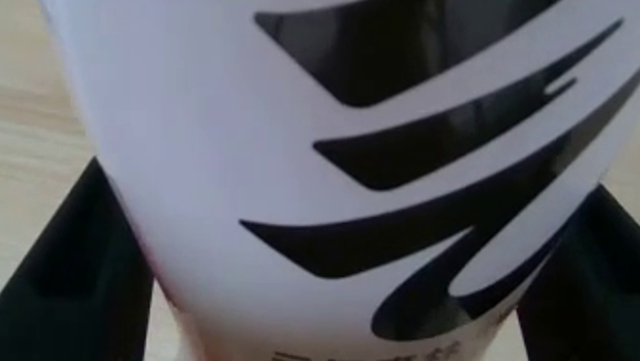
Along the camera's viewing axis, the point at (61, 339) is 0.074 m out.
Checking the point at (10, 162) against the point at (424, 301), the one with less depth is the point at (424, 301).
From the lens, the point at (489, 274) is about 0.077 m away.
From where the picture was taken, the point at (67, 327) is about 0.075 m away.
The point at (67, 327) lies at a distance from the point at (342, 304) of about 0.033 m.
